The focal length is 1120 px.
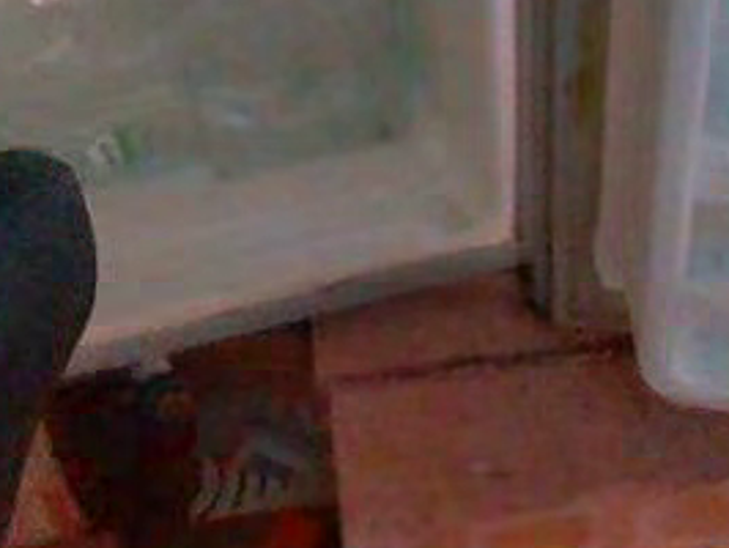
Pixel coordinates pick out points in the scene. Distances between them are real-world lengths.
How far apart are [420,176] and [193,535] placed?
0.29m

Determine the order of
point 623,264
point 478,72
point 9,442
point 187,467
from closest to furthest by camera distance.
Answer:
point 9,442 → point 623,264 → point 478,72 → point 187,467

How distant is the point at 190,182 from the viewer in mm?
604

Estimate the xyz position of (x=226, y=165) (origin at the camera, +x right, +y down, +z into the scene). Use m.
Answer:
(-0.076, -0.059, 0.607)

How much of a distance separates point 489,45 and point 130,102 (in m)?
0.20

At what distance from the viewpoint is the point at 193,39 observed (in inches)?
22.21

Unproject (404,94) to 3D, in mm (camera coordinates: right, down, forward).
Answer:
(21, -98, 608)

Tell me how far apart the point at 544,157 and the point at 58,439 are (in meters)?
0.32

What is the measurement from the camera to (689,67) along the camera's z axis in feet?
1.14

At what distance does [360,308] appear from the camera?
600 millimetres

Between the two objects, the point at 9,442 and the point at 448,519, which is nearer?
the point at 9,442

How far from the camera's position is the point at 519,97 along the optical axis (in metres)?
0.49

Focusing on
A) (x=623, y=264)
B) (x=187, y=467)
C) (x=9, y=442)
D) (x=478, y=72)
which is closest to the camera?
(x=9, y=442)

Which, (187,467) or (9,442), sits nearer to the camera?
(9,442)

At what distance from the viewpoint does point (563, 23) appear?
0.43 metres

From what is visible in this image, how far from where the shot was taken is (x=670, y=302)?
411 millimetres

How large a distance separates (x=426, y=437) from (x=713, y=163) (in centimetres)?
22.6

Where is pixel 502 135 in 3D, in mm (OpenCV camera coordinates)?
(64, -65, 522)

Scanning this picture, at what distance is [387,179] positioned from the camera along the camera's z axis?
59.4 cm

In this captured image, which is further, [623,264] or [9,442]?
[623,264]

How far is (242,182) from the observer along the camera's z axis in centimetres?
60.2

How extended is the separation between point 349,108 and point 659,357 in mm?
246

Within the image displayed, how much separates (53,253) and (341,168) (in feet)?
1.69
